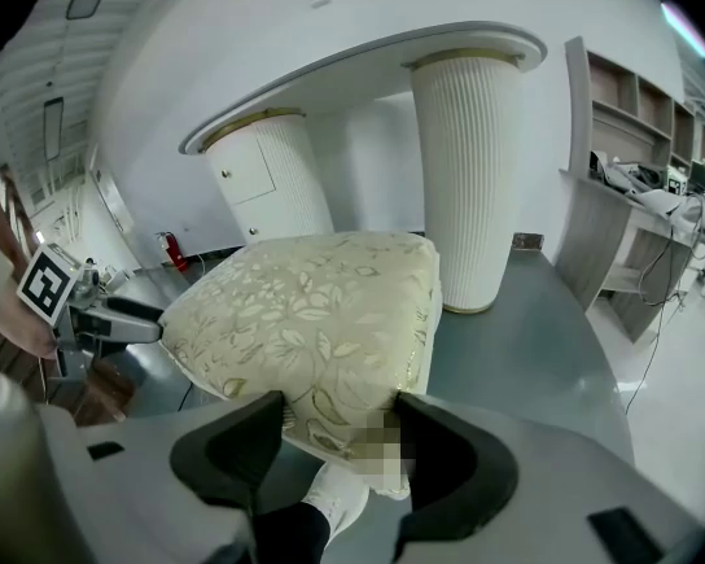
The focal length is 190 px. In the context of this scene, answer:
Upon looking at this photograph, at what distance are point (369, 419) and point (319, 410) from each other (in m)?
0.030

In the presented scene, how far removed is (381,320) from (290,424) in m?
0.088

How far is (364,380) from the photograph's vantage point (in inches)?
4.10

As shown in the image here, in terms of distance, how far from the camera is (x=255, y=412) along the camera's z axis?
0.074 metres

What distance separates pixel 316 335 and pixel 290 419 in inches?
2.22

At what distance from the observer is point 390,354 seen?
112 millimetres

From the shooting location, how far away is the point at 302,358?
11.4cm

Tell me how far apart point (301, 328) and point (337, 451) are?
82 millimetres

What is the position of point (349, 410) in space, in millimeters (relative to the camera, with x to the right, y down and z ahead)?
(-1, 73, 99)

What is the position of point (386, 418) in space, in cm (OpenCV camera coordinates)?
(2.1, 7.7, 9.7)

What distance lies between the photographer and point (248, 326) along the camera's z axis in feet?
0.436

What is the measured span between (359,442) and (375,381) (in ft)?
0.127

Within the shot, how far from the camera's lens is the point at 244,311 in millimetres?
141

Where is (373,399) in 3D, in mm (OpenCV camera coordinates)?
(13, 66, 100)

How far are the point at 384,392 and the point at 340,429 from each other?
35 millimetres

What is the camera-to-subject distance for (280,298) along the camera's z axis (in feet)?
0.476

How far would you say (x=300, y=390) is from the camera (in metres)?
0.105

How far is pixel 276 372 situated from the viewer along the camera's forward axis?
11.1 cm
